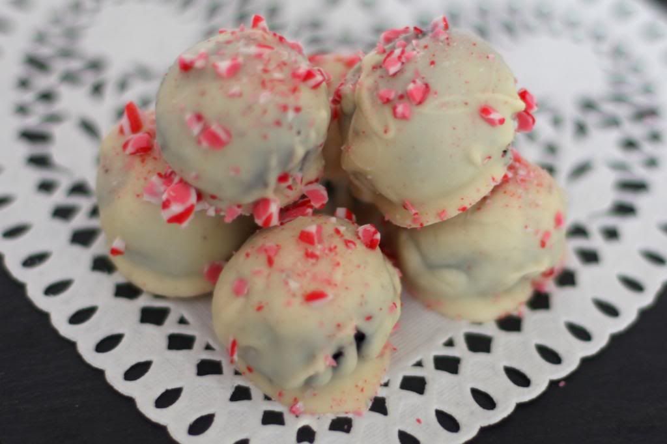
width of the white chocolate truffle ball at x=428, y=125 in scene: 3.1 cm
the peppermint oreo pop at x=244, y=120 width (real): 3.0 cm
